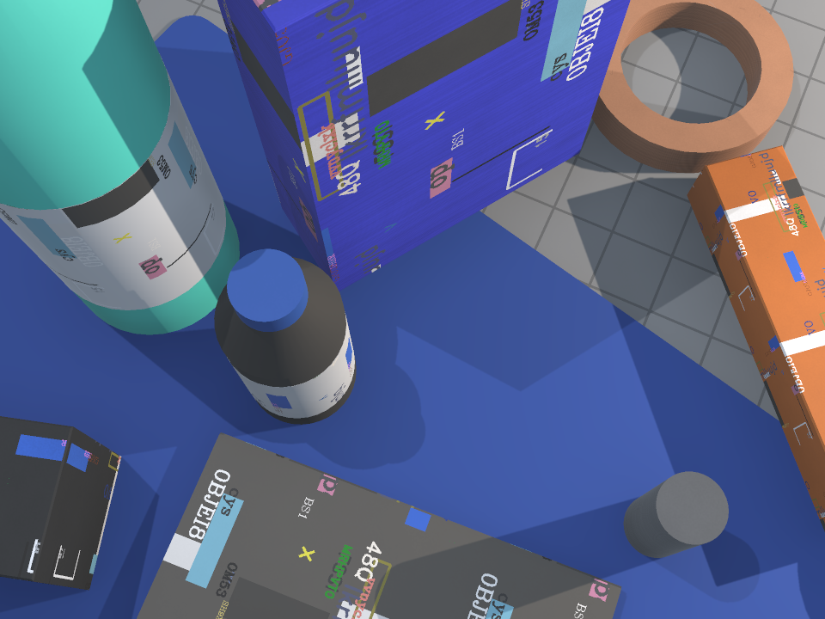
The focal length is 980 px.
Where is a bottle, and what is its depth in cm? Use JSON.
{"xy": [286, 336], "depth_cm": 39.3}
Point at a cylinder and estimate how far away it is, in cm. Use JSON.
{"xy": [676, 515], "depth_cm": 41.0}
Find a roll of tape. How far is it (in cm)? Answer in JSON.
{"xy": [704, 140], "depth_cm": 51.7}
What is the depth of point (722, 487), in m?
0.481
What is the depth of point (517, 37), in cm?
38.3
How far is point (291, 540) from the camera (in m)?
0.464
